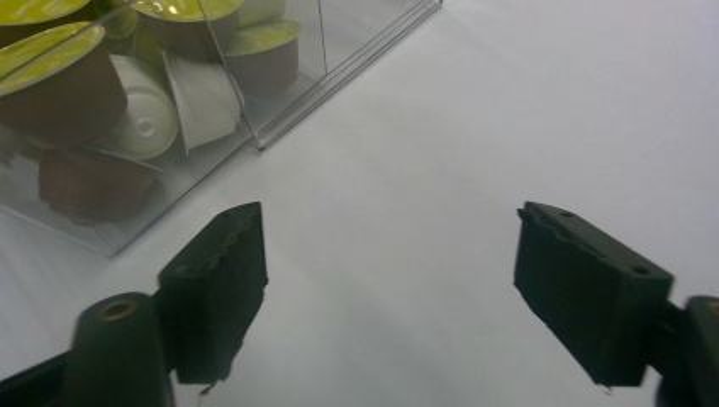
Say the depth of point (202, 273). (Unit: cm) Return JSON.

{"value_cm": 6.7}

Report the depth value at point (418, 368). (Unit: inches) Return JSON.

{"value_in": 6.4}

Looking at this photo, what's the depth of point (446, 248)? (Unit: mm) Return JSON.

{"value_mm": 188}

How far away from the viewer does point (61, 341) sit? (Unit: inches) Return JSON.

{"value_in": 6.6}

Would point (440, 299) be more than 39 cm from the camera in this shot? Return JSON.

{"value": false}

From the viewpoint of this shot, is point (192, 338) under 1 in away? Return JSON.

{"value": false}

